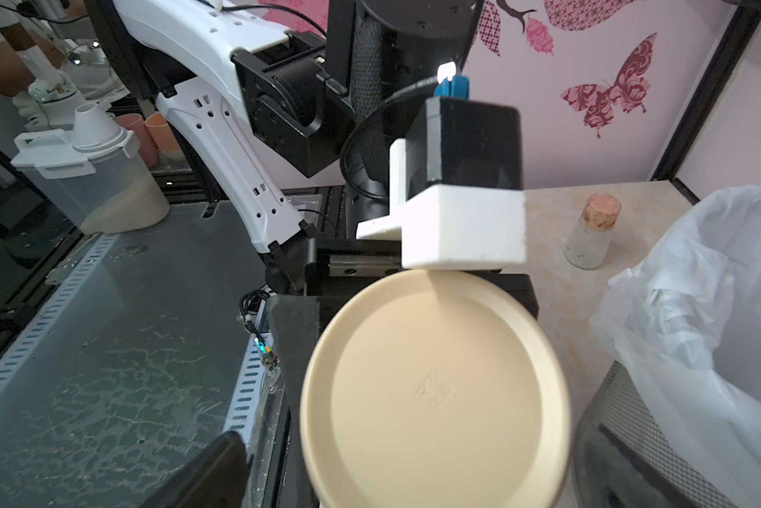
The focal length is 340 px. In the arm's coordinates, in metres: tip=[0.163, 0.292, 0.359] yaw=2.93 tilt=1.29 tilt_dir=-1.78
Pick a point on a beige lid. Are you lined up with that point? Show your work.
Beige lid: pixel (436, 408)
Going straight down, the gripper lands at: (415, 448)
Offset right in the picture ≈ 0.006 m
Offset up in the picture ≈ 0.010 m
Picture right, in the arm's axes = (cos(yaw), sin(yaw)) = (cos(2.93), sin(2.93)) = (-0.978, 0.210)
Picture up, in the arm's axes = (-sin(yaw), cos(yaw)) = (-0.210, -0.978)
Move = offset right × picture right + offset up × picture up = 0.006 × (-0.978, 0.210) + 0.010 × (-0.210, -0.978) = (-0.008, -0.009) m
Target = tip + move = (0.163, 0.292) + (-0.008, -0.009) = (0.155, 0.283) m
Length of the move = √((-0.008)² + (-0.009)²) = 0.012 m
Lined up (within 0.02 m)? 0.012 < 0.02, so yes
